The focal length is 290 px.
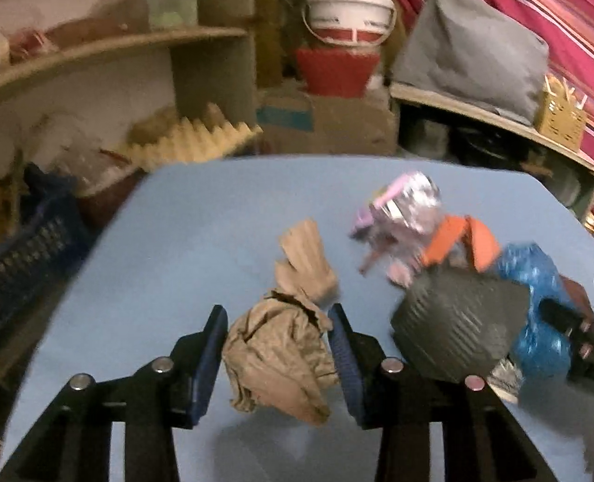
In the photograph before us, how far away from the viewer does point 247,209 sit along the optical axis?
1.029 ft

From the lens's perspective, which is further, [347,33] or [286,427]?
[347,33]

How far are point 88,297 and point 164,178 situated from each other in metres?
0.218

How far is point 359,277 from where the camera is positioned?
238mm

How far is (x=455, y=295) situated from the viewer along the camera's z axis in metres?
0.147

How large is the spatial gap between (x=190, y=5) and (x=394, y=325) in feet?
2.121

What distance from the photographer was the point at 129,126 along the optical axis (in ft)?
1.972

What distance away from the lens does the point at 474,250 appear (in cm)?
21.8

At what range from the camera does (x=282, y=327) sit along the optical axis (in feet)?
0.323

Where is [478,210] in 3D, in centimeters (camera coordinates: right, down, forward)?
(24.0, -3.9, 32.3)

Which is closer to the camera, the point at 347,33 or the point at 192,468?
the point at 192,468

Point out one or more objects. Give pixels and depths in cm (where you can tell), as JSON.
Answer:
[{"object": "white bucket", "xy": [349, 9], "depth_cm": 65.4}, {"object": "light blue worktop", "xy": [191, 227], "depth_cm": 28.9}, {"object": "orange wrapper", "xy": [451, 242], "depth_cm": 20.4}, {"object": "silver-and-pink foil packet", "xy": [405, 204], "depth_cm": 22.9}, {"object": "crumpled blue plastic bag", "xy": [542, 343]}]

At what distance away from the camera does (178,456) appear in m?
0.122

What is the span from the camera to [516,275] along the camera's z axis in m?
0.159

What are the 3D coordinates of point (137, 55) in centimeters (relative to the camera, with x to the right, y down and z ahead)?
(-39.8, -47.6, 53.6)

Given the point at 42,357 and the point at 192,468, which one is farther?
the point at 42,357

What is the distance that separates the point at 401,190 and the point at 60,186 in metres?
0.412

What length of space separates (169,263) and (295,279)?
0.429 ft
